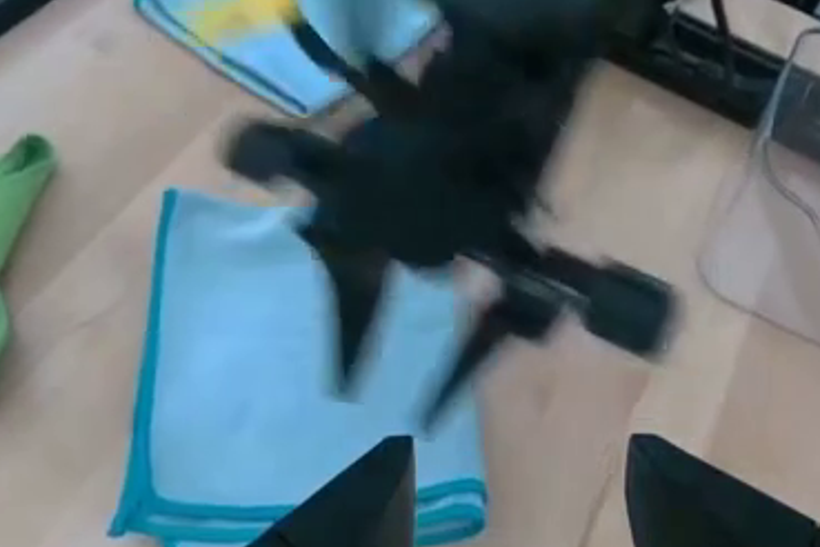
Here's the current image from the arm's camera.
For alignment with the folded light blue microfiber towel at (287, 374), is a rightward move of the end effector required? Answer: no
how far is the folded light blue microfiber towel at (287, 374) in front of gripper along the direction its pointing
Say it as you would aloud. Answer: eleven inches
